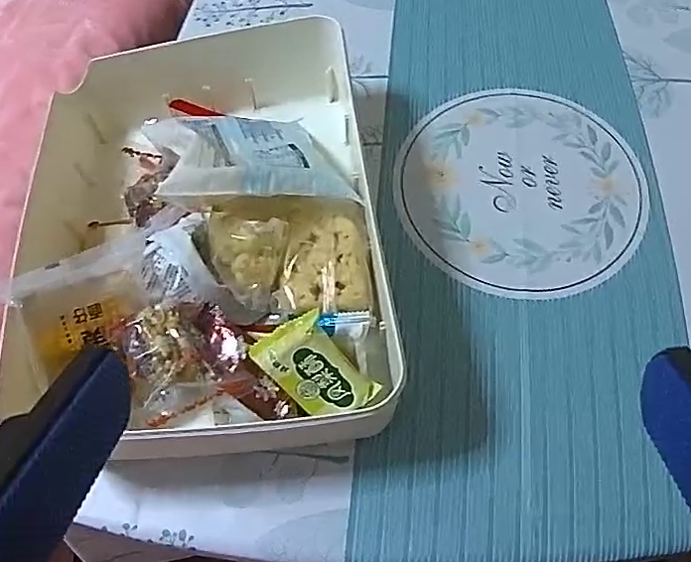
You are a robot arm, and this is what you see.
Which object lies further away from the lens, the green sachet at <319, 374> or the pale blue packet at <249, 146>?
The pale blue packet
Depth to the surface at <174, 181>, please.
36.6 cm
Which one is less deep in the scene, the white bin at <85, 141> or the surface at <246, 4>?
The white bin at <85, 141>
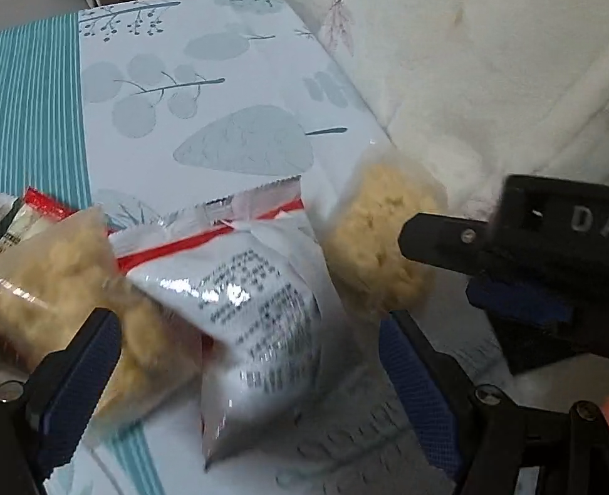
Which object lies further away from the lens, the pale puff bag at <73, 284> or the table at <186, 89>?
The table
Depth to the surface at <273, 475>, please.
15.7 cm
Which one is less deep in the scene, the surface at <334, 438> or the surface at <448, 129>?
The surface at <334, 438>
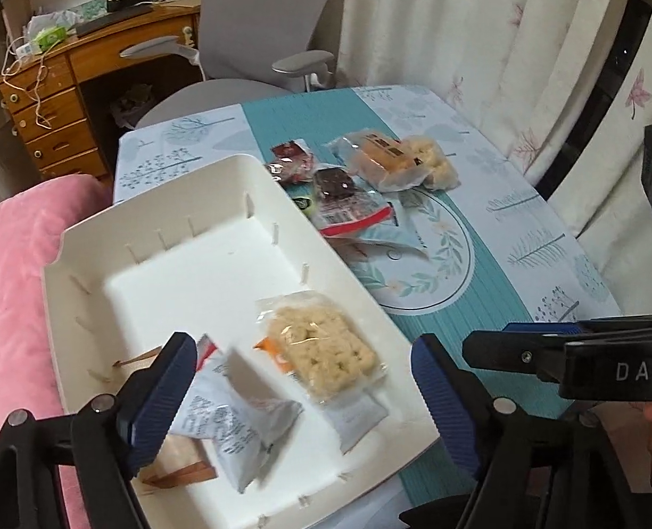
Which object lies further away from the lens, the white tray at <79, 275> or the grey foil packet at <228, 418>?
The white tray
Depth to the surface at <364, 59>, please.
71.7 cm
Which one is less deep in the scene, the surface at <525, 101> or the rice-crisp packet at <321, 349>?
The rice-crisp packet at <321, 349>
